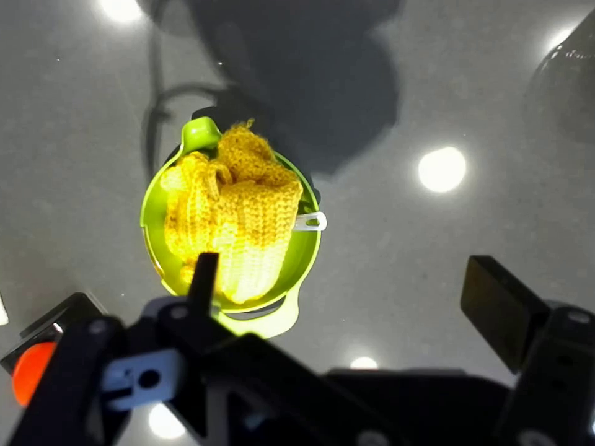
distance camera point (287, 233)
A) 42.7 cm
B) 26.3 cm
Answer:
A)
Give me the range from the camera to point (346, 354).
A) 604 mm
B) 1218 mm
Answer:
A)
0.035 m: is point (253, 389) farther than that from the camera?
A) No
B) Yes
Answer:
B)
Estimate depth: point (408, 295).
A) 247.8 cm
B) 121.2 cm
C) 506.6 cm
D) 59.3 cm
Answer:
D)
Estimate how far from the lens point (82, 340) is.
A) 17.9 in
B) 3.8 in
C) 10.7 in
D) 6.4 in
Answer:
B)
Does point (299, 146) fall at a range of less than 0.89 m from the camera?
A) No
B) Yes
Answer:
B)
